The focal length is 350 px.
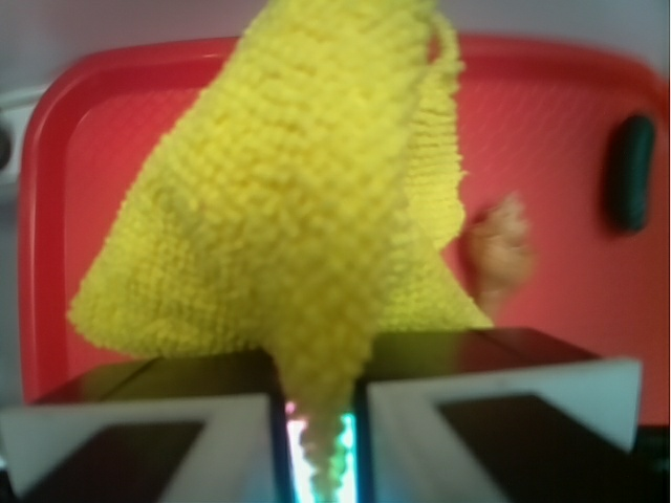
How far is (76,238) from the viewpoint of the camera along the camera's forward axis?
0.176 m

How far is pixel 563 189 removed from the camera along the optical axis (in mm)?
182

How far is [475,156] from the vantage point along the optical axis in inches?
7.13

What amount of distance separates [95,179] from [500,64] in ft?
0.739

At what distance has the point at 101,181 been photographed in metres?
0.177

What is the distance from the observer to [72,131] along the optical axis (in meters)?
0.178

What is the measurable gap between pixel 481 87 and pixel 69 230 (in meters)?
0.234

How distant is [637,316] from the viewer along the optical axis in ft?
0.597

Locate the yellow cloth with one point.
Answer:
[282, 209]

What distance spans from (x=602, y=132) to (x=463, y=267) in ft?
0.390

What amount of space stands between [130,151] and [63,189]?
0.138 ft

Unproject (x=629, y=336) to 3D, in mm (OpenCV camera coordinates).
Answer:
(178, 46, 182)

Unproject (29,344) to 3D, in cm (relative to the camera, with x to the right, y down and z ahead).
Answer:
(-14.6, 4.4, 16.3)

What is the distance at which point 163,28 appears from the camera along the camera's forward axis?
0.162 meters

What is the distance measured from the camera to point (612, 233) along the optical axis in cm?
18.2
